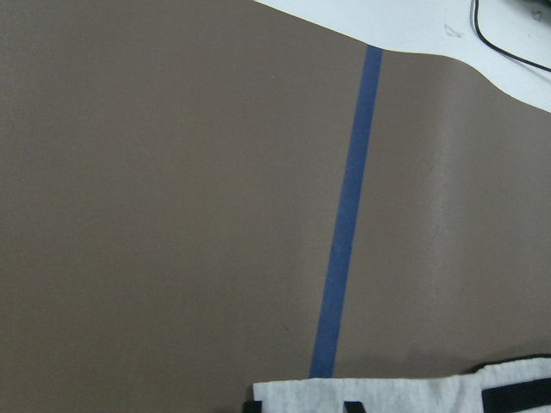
farther one between the spot at pixel <467, 174> and the spot at pixel <505, 79>	The spot at pixel <505, 79>
the spot at pixel <441, 89> camera distance	24 cm
range to the spot at pixel <259, 69>	22 cm
camera range to the spot at pixel <219, 170>	19 cm
lens-to-spot at pixel <331, 121> distance	22 cm
the spot at pixel <484, 114> depth estimate	25 cm
distance from the spot at pixel <467, 174> to the spot at pixel <259, 69>	13 cm
line length the spot at pixel <484, 114> to the spot at pixel <331, 121>	10 cm
